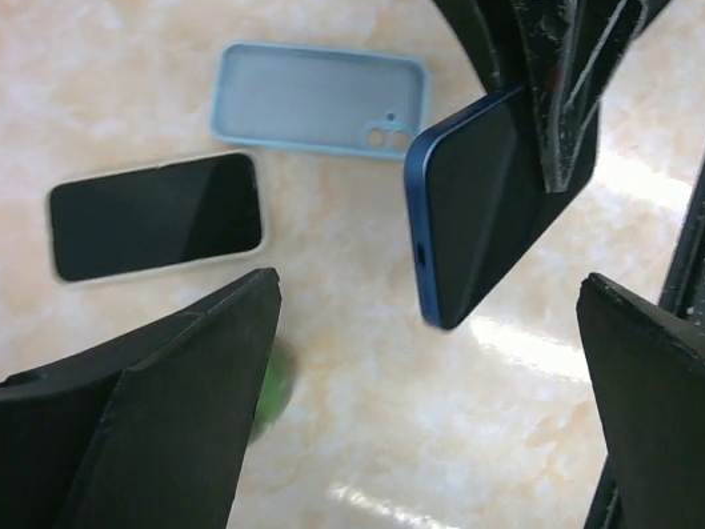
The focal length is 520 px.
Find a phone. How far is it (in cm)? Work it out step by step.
Position in the image: (172, 213)
Edges: (52, 235), (258, 199)
Size in pixels = sqrt((258 - 52)^2 + (235 - 199)^2) = 209 px
Physical size ≈ 14.4 cm
Depth = focal length * physical size / size in pixels = 520 * 14.4 / 209 = 35.8 cm
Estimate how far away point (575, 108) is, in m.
0.195
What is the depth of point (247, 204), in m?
0.357
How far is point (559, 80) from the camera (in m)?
0.174
